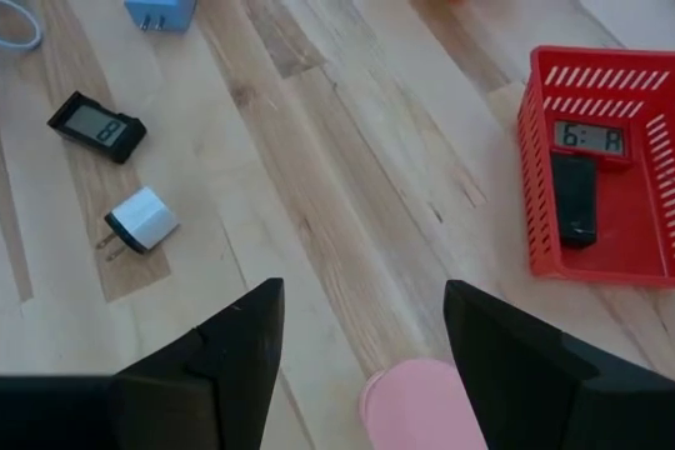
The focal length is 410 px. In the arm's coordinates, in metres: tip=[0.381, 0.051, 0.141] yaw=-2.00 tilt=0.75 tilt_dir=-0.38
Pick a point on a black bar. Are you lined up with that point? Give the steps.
Black bar: at (573, 201)
Going straight down, the gripper lands at: (355, 352)
Error right in the picture: about 0.144 m
Error up in the picture: about 0.091 m
Picture right, in the arm's axes = (cos(yaw), sin(yaw)) = (cos(-2.00), sin(-2.00)) = (-0.416, -0.909)
Picture up, in the arm's axes = (-sin(yaw), cos(yaw)) = (0.909, -0.416)
Move = error right * picture right + error up * picture up = 0.144 * (-0.416, -0.909) + 0.091 * (0.909, -0.416) = (0.023, -0.169) m
Goal = tip + move = (0.381, 0.051) + (0.023, -0.169) = (0.404, -0.118) m
Length of the move = sqrt(0.023^2 + (-0.169)^2) = 0.171 m
Lined up (within 0.02 m)? 0.171 >= 0.02, so no
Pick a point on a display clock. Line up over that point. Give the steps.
Display clock: at (588, 139)
Going straight down, the gripper lands at: (355, 352)
Error right in the picture: about 0.166 m
Error up in the picture: about 0.141 m
Picture right, in the arm's axes = (cos(yaw), sin(yaw)) = (cos(-2.00), sin(-2.00)) = (-0.416, -0.909)
Picture up, in the arm's axes = (-sin(yaw), cos(yaw)) = (0.909, -0.416)
Move = error right * picture right + error up * picture up = 0.166 * (-0.416, -0.909) + 0.141 * (0.909, -0.416) = (0.059, -0.210) m
Goal = tip + move = (0.381, 0.051) + (0.059, -0.210) = (0.440, -0.159) m
Length of the move = sqrt(0.059^2 + (-0.210)^2) = 0.218 m
Lined up before the move (within 0.02 m)? 0.218 >= 0.02, so no
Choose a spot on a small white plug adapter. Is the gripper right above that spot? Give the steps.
Small white plug adapter: at (141, 218)
Going straight down, the gripper lands at: (355, 352)
Error right in the picture: about -0.134 m
Error up in the picture: about 0.078 m
Picture right, in the arm's axes = (cos(yaw), sin(yaw)) = (cos(-2.00), sin(-2.00)) = (-0.416, -0.909)
Picture up, in the arm's axes = (-sin(yaw), cos(yaw)) = (0.909, -0.416)
Move = error right * picture right + error up * picture up = -0.134 * (-0.416, -0.909) + 0.078 * (0.909, -0.416) = (0.127, 0.089) m
Goal = tip + move = (0.381, 0.051) + (0.127, 0.089) = (0.508, 0.140) m
Length of the move = sqrt(0.127^2 + 0.089^2) = 0.155 m
Lined up (within 0.02 m)? 0.155 >= 0.02, so no
